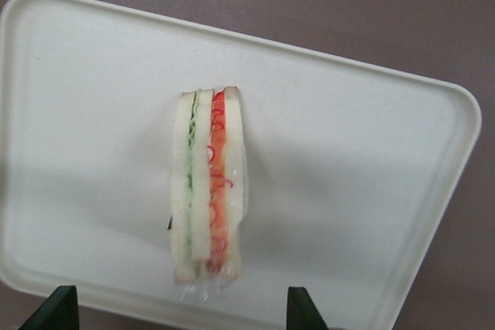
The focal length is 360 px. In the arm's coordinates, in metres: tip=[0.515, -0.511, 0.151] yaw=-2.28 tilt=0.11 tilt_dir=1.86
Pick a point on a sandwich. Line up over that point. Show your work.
Sandwich: at (210, 186)
Going straight down, the gripper lands at: (200, 224)
Offset right in the picture ~ 0.006 m
Offset up in the picture ~ 0.025 m
Picture right, in the arm's axes = (cos(yaw), sin(yaw)) = (cos(-2.28), sin(-2.28)) = (-0.651, -0.759)
Picture up, in the arm's axes = (-sin(yaw), cos(yaw)) = (0.759, -0.651)
Move = offset right * picture right + offset up * picture up = 0.006 * (-0.651, -0.759) + 0.025 * (0.759, -0.651) = (0.015, -0.021) m
Goal = tip + move = (0.515, -0.511) + (0.015, -0.021) = (0.530, -0.532) m
Distance to move = sqrt(0.015**2 + (-0.021)**2) = 0.026 m
Lined up already (within 0.02 m)? 0.026 >= 0.02, so no
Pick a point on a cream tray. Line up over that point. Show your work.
Cream tray: at (81, 118)
Going straight down, the gripper lands at: (200, 224)
Offset right in the picture ~ -0.104 m
Offset up in the picture ~ 0.065 m
Picture right, in the arm's axes = (cos(yaw), sin(yaw)) = (cos(-2.28), sin(-2.28)) = (-0.651, -0.759)
Picture up, in the arm's axes = (-sin(yaw), cos(yaw)) = (0.759, -0.651)
Move = offset right * picture right + offset up * picture up = -0.104 * (-0.651, -0.759) + 0.065 * (0.759, -0.651) = (0.117, 0.037) m
Goal = tip + move = (0.515, -0.511) + (0.117, 0.037) = (0.632, -0.474) m
Distance to move = sqrt(0.117**2 + 0.037**2) = 0.123 m
Lined up already (within 0.02 m)? 0.123 >= 0.02, so no
